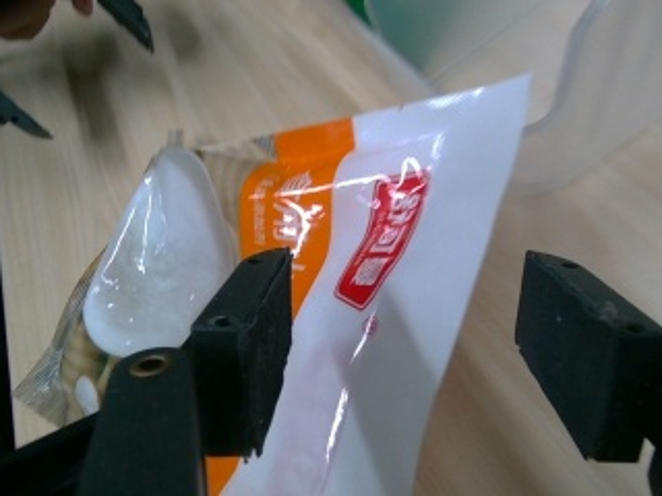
Is the surface at (303,145) farther from the camera than the snack bag at pixel (379,238), or is it the other way around?
Answer:
the surface at (303,145)
From the snack bag at pixel (379,238), how far is the surface at (371,65)? Say it as you would aloud.
Answer:
five inches
From this vantage point, how far off is the surface at (77,116)? Say it as you would aloud.
Answer:
thirteen inches
the surface at (371,65) further than 13 inches from cam
(Y/N)
Answer:
N
Does the surface at (561,116) or the surface at (147,414) sit farther from the camera?
Answer:
the surface at (561,116)
What is the depth value of the surface at (9,286)? Say it as you would aloud.
Answer:
eleven inches
